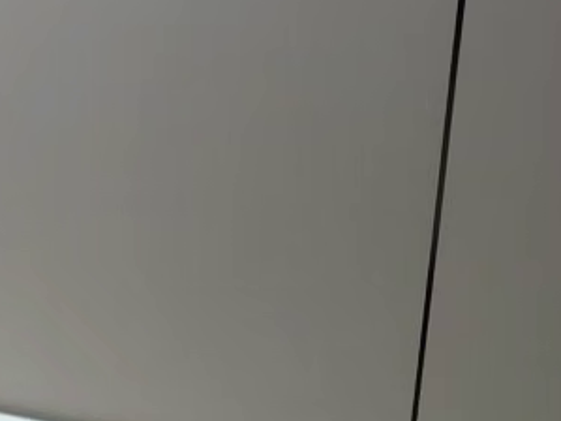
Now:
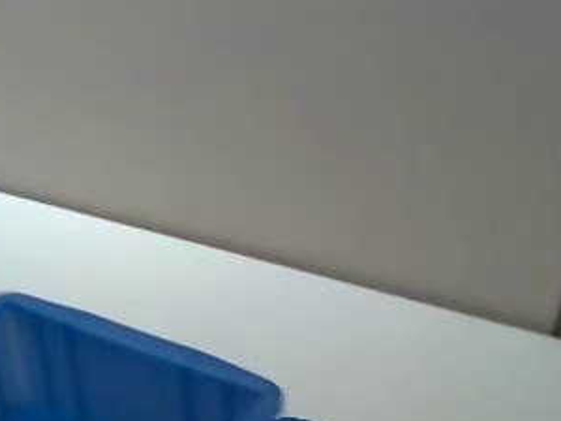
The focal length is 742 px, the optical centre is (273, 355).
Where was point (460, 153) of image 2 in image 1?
[302, 339]
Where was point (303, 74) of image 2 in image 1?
[158, 278]
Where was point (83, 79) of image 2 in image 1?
out of view
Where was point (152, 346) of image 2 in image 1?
out of view
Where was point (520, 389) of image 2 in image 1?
out of view
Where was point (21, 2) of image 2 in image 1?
out of view
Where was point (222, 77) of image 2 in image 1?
[86, 282]
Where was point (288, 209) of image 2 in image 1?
[155, 393]
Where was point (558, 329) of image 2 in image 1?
out of view
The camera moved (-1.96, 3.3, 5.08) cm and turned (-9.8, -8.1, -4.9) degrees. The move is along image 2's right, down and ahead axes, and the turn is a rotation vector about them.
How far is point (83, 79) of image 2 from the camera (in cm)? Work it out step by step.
Match in image 1: out of view, so can't triangulate
Depth by eye: about 59.2 cm
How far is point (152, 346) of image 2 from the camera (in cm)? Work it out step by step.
Match in image 1: out of view, so can't triangulate
Depth by eye: about 36.1 cm
